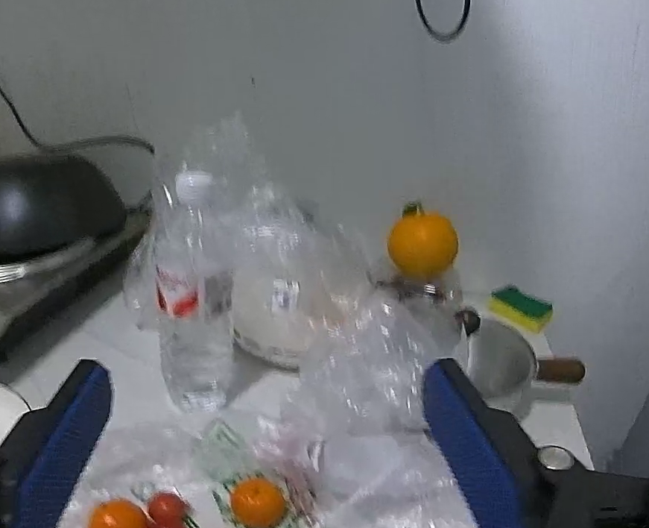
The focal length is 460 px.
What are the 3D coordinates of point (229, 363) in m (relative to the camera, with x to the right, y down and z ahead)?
(-0.090, 0.096, 0.427)

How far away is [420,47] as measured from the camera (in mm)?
590

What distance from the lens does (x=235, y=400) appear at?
0.45 m

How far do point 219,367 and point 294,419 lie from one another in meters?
0.10

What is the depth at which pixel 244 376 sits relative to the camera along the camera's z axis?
0.49 metres

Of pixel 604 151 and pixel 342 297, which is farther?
pixel 604 151

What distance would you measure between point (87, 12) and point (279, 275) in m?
0.60

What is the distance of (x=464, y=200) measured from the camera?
660 millimetres

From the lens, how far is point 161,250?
374 mm

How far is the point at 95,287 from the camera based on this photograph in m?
0.63

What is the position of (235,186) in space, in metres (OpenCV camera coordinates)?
(-0.107, -0.093, 0.540)

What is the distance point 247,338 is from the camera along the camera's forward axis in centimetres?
49.4

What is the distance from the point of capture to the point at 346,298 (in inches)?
19.35

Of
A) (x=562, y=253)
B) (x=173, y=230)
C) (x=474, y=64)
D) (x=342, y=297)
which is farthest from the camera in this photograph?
(x=562, y=253)

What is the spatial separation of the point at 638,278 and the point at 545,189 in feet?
0.80

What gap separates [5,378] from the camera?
1.354 ft

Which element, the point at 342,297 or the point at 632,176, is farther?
the point at 632,176

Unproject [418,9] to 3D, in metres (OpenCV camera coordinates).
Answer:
(0.133, -0.331, 0.530)

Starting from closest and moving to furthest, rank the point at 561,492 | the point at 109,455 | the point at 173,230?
the point at 561,492
the point at 109,455
the point at 173,230

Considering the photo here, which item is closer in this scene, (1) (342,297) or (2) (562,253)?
(1) (342,297)

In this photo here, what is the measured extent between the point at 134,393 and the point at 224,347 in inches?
4.84

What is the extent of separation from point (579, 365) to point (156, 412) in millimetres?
441

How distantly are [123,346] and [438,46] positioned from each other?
1.908ft
